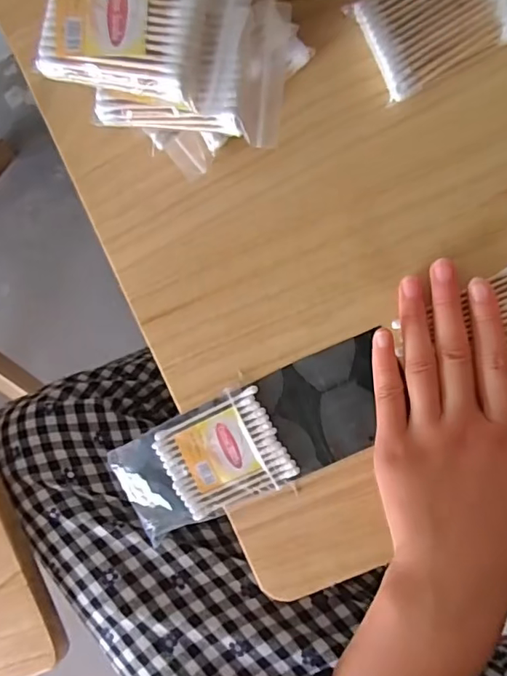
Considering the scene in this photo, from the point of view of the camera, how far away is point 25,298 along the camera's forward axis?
3.081 ft

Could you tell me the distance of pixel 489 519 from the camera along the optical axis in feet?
0.776

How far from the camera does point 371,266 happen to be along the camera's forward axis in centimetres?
29.5

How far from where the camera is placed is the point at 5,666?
1.136ft

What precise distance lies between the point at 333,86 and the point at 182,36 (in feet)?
0.320

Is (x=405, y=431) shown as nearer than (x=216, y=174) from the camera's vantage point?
Yes

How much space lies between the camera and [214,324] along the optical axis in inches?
12.53

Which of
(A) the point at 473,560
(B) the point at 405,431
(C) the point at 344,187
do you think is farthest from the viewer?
(C) the point at 344,187

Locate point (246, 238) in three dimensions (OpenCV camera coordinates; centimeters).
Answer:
(-0.3, -5.8, 31.2)

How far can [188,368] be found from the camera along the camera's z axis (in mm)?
320

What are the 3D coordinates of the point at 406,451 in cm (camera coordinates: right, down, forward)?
(7.8, 5.8, 26.3)

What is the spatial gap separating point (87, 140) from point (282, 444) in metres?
0.218

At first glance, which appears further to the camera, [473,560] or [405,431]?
[405,431]

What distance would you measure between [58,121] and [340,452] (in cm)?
26.2

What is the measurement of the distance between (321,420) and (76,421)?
18.8 cm

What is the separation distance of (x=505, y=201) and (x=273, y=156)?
5.11 inches

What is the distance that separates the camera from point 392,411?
27.3 cm

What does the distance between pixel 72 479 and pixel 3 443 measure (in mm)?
63

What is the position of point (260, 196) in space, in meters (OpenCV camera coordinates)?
(0.005, -0.081, 0.310)

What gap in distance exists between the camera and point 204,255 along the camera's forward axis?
318 millimetres

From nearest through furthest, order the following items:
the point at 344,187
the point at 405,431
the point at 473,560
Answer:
the point at 473,560 → the point at 405,431 → the point at 344,187

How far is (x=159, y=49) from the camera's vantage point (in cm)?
24.1

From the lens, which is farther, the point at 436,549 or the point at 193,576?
the point at 193,576
